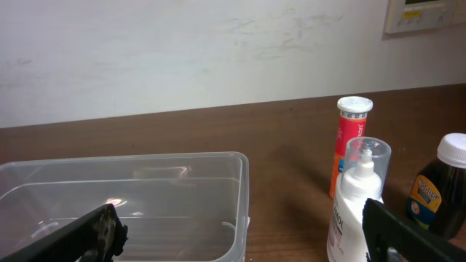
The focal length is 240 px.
Q1. does the gripper's pointing line pass within 0.046 m of the white bottle seen at <360, 182>
True or false?
A1. False

Q2. Along the approach vector, what's the offset from the TCP to the printed label seen at <424, 202>, in metres? Round it. Digits only.
A2. 0.12

Q3. Along the approach direction, how far must the gripper still advance to reach the white bottle seen at <360, 182>, in metres? Round it. Digits only.
A3. 0.08

Q4. Is the dark bottle seen at <437, 196> right of the gripper or left of it?
A4. right

